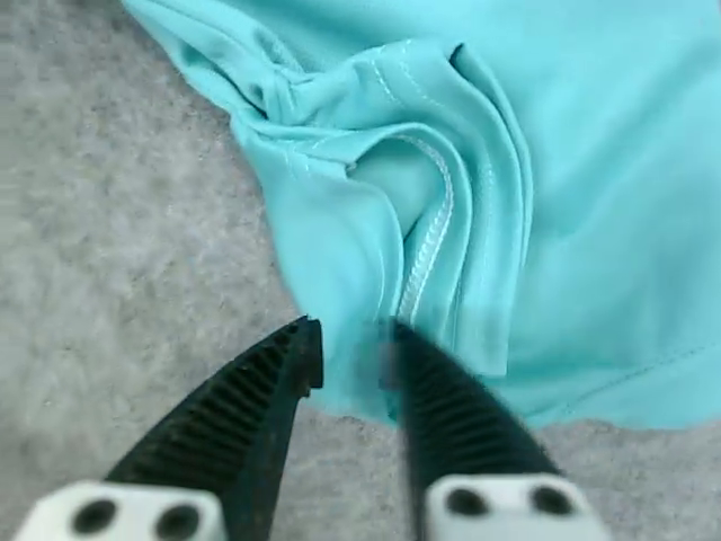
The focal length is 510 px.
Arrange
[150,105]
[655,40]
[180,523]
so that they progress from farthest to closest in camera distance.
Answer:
1. [150,105]
2. [655,40]
3. [180,523]

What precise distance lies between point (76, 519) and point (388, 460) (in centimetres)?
17.6

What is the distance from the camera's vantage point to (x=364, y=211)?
0.468 feet

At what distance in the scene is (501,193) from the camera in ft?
0.48

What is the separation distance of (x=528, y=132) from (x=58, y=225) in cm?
15.9

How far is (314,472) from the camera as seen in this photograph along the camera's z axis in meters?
0.23

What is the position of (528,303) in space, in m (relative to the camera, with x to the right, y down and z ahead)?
(0.058, 0.013, 0.169)

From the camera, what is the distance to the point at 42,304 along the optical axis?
0.638 ft

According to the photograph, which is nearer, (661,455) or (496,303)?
(496,303)

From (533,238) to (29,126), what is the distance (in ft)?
0.54

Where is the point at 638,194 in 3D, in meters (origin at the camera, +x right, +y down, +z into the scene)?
(0.084, -0.020, 0.151)

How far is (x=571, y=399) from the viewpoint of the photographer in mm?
166

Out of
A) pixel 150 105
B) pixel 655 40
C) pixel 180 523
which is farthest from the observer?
pixel 150 105

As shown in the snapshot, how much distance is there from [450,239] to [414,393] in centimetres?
5.6

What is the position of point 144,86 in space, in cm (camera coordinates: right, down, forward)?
(-6.5, -5.5, 15.9)

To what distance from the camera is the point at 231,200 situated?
0.572 feet

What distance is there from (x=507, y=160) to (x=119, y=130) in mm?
120

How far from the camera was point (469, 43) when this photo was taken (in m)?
0.14

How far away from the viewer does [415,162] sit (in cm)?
14.5

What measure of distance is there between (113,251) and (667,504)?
262mm

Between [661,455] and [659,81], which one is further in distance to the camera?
[661,455]

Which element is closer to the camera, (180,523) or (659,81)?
(180,523)

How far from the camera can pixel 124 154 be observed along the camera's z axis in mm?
168
